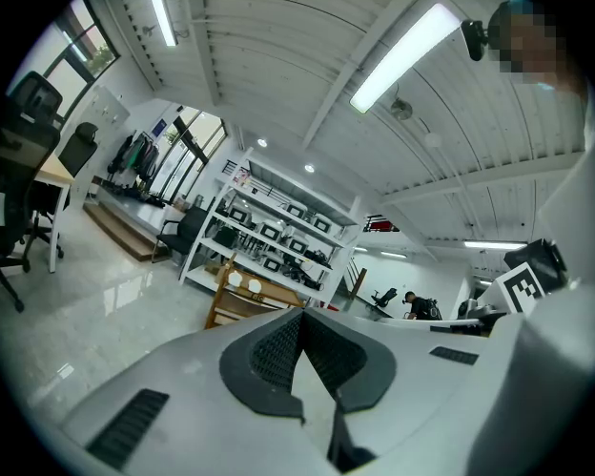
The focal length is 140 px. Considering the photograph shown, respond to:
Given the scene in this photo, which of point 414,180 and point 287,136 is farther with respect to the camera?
point 287,136

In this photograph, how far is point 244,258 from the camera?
1.90 m

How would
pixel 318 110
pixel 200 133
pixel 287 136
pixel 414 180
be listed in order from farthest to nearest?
1. pixel 200 133
2. pixel 287 136
3. pixel 414 180
4. pixel 318 110

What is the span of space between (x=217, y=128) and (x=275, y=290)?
7.26 m

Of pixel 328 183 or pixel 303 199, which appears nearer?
pixel 303 199

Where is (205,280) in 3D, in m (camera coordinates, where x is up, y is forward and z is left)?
(-0.542, 1.618, 1.164)

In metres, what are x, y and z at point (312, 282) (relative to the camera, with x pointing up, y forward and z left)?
(-0.714, 2.231, -0.234)

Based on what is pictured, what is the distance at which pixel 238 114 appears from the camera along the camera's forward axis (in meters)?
2.02

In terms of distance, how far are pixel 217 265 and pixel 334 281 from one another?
6.165ft

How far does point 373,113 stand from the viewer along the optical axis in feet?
4.18

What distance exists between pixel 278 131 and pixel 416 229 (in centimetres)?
383.7

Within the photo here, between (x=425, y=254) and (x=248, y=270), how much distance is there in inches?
221.07

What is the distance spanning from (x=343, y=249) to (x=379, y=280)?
4.16 meters

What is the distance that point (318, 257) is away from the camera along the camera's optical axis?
7.040 feet

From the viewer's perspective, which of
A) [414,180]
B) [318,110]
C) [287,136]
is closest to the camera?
[318,110]

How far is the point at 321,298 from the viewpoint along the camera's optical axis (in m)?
1.98

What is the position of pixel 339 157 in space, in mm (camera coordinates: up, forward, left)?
(1439, 2336, -754)

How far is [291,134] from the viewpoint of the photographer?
7.301ft

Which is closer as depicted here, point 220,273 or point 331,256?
point 220,273

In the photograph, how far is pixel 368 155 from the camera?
1.97 m

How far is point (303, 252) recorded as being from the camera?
205.6 centimetres

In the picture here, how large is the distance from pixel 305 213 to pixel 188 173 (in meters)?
5.97

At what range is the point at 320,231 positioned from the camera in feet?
6.24
